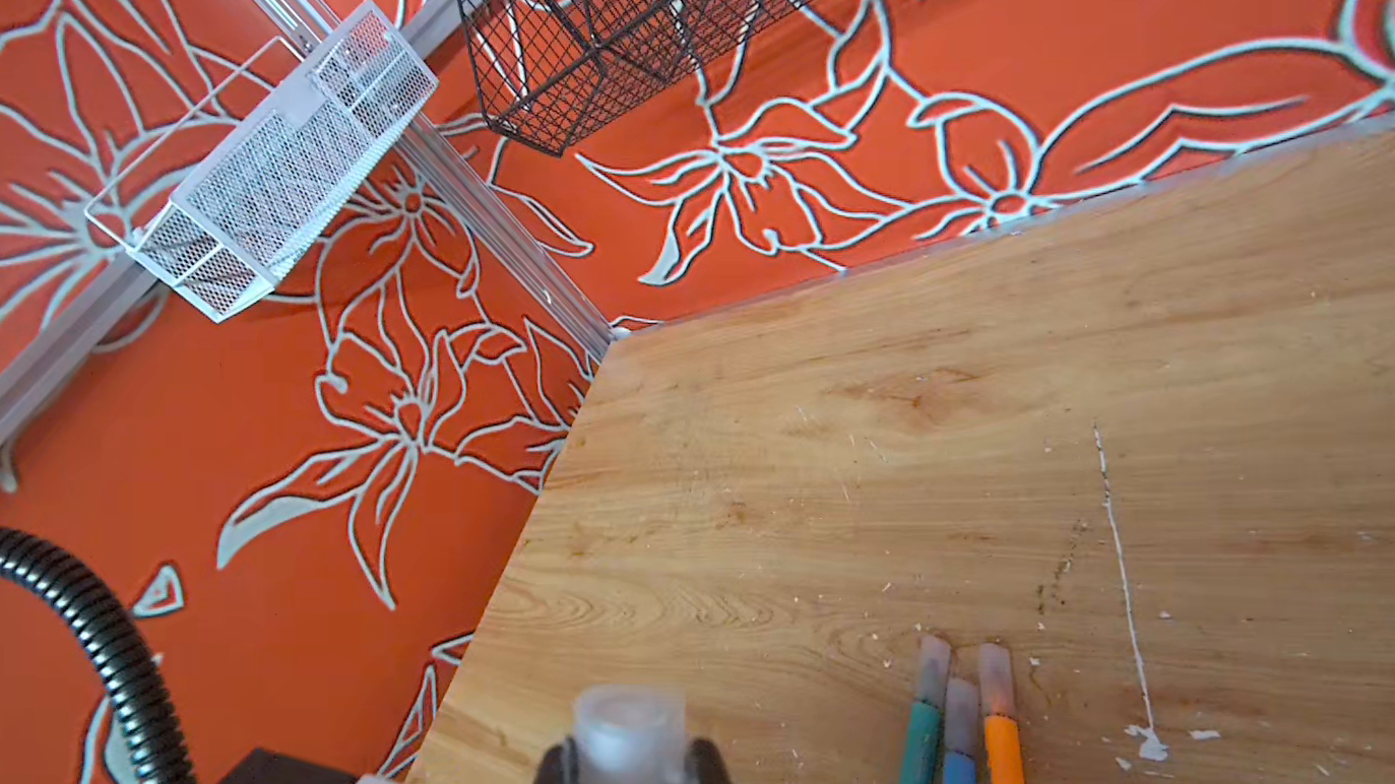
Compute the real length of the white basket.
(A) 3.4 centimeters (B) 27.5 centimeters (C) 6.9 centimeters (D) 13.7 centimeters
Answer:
(B) 27.5 centimeters
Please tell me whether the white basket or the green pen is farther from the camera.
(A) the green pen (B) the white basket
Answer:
(B) the white basket
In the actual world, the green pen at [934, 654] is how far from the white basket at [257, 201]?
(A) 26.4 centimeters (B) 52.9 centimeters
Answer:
(B) 52.9 centimeters
